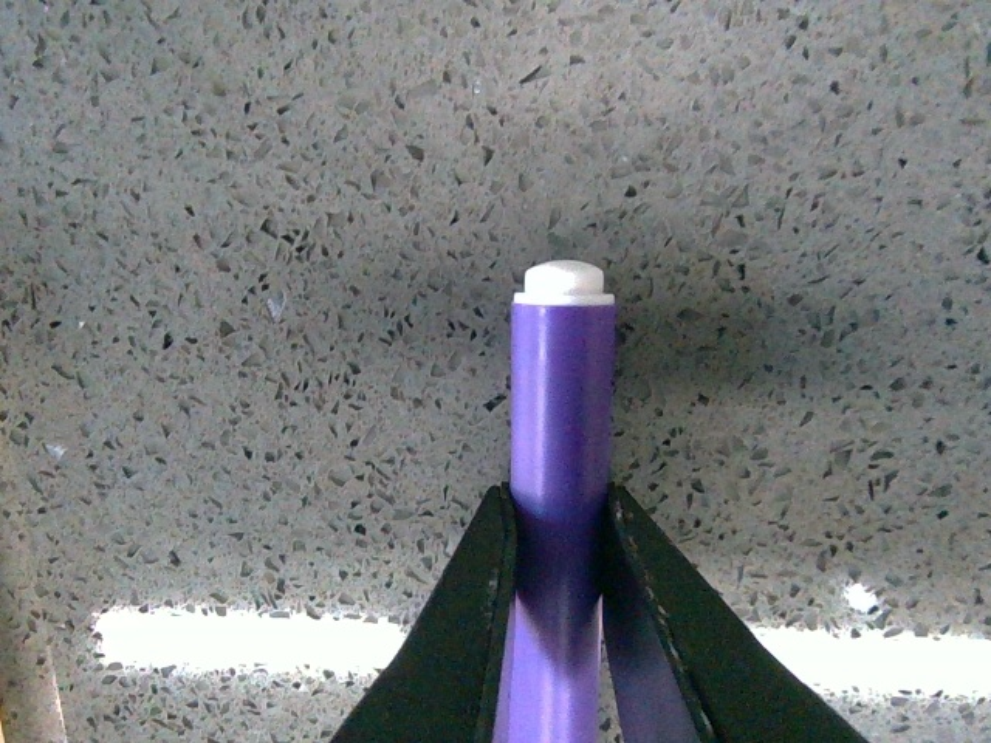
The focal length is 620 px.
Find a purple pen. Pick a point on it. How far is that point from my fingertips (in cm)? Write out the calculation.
Where the fingertips would meet: pixel (549, 511), depth ≈ 10.2 cm
Purple pen: pixel (562, 308), depth ≈ 8.7 cm
Ahead = object depth - fingertip depth = 8.7 - 10.2 = -1.5 cm
Right of the fingertips ≈ 0.1 cm
Down from the fingertips ≈ -3.1 cm
Straight-line distance = √(ahead² + right² + down²) = √((-1.5)² + 0.1² + (-3.1)²) = 3.4 cm
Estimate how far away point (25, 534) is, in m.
0.113
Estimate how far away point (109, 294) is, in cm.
10.5
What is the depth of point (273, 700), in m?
0.114
